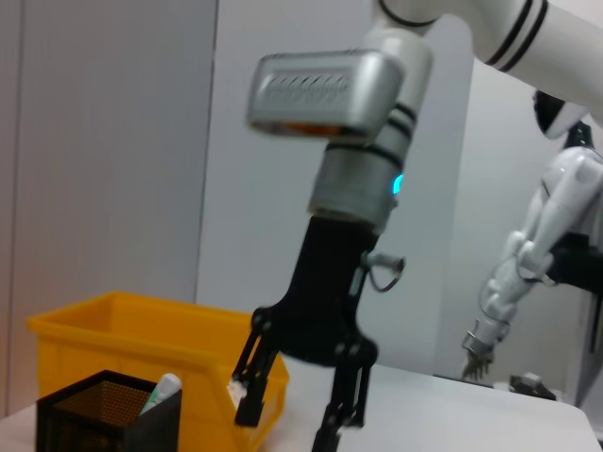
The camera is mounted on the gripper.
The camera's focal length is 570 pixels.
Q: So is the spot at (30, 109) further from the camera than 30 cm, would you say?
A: yes
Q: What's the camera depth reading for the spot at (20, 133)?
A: approx. 55.8 cm
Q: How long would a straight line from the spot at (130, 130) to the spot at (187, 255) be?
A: approx. 26.5 cm
